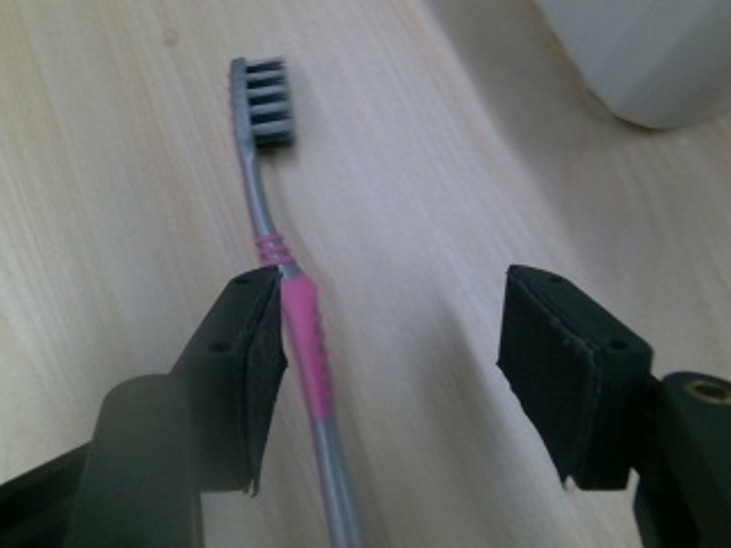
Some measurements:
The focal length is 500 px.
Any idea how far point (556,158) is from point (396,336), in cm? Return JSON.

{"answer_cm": 7.1}

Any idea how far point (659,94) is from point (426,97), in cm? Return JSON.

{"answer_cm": 6.2}

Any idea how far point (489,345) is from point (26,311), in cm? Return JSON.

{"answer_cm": 13.3}

